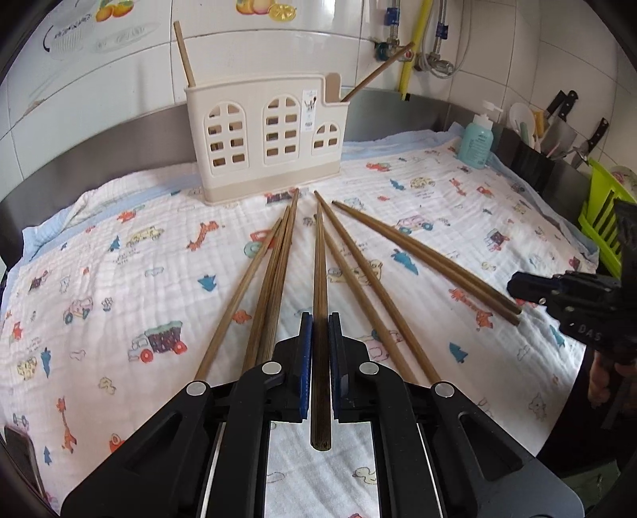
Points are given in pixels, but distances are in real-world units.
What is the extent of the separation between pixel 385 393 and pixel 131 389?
17.0 cm

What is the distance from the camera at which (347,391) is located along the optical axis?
0.226 feet

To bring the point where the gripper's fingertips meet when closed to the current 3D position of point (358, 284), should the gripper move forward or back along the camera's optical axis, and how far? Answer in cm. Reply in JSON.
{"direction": "forward", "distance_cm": 6.5}

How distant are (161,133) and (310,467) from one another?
413 mm

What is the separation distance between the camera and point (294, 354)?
3.48 inches

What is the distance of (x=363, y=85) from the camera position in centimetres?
24.2

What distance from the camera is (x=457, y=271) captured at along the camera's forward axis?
0.21 meters

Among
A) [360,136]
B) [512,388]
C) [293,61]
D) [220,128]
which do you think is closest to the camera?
[512,388]

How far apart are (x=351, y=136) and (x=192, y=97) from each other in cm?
33.7

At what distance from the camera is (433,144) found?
1.639 ft

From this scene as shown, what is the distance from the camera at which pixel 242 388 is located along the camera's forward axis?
66 millimetres

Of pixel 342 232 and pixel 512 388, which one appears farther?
pixel 342 232

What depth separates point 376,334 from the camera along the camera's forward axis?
0.17 m

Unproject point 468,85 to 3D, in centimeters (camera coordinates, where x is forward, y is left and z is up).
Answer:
(43.7, -38.5, 45.0)

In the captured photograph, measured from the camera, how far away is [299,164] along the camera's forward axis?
0.29 meters

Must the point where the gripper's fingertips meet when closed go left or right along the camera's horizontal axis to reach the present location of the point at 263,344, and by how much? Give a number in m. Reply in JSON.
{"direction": "left", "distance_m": 0.038}

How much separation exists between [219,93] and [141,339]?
227 mm

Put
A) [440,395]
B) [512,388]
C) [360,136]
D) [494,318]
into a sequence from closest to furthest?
[440,395] < [512,388] < [494,318] < [360,136]

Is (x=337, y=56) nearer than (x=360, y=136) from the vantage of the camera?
Yes

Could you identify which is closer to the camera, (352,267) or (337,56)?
(352,267)

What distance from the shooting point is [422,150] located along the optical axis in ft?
1.50

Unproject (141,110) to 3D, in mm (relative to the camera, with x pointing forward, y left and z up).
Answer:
(244, 272, 222)

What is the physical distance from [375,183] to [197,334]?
0.934ft

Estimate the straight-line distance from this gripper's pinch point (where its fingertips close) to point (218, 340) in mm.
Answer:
79

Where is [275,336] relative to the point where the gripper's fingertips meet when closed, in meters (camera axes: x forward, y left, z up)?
(0.032, 0.031, -0.020)

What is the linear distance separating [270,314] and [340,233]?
0.11 m

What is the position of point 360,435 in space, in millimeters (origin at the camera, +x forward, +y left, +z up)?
(117, -24, -106)
